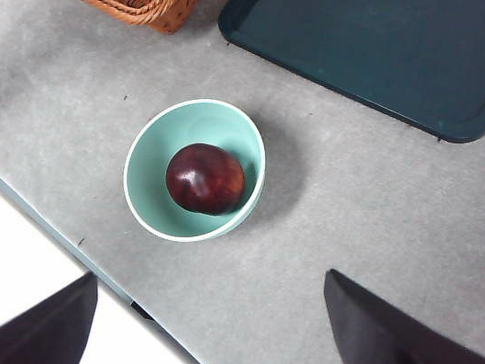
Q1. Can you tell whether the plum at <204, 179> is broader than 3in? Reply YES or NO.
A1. NO

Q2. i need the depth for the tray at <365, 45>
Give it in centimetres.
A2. Close to 35.9cm.

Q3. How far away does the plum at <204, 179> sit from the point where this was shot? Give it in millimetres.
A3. I'd estimate 313mm.

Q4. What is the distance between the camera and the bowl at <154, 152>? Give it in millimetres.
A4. 357mm, roughly.

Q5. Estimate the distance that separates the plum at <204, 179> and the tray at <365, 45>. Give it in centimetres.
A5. 19.1cm or so.

